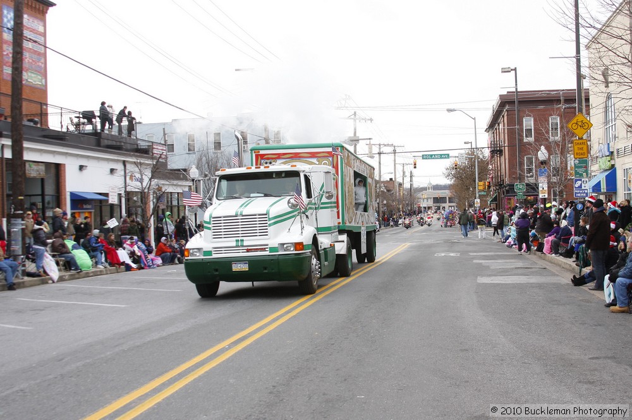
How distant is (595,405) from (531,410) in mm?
571

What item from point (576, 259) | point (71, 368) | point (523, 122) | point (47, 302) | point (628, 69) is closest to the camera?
point (71, 368)

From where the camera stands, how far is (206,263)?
1164cm

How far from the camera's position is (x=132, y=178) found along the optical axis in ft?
105

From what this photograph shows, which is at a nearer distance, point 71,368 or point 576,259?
point 71,368

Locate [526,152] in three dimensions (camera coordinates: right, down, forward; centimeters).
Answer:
(1948, -532, 5653)

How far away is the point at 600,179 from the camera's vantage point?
2989 centimetres

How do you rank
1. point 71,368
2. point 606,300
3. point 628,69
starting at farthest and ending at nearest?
point 628,69, point 606,300, point 71,368

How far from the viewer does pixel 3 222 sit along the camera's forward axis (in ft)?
74.5

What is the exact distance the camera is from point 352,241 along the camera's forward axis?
59.1 ft

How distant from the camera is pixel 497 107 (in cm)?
6069

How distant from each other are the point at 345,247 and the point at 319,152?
2520 mm

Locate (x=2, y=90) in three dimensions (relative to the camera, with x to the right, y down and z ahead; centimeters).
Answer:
(-1436, -549, 2798)

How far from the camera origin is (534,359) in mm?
6891

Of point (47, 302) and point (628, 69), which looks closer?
point (47, 302)

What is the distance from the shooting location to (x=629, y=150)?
2612cm

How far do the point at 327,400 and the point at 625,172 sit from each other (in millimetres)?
25914

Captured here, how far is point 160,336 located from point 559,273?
11631mm

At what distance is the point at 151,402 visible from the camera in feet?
17.9

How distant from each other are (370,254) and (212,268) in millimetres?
9732

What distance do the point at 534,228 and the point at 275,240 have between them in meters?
17.0

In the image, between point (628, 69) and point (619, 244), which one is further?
point (628, 69)

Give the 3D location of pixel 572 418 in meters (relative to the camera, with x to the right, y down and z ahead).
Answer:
(2.08, 1.69, 4.96)
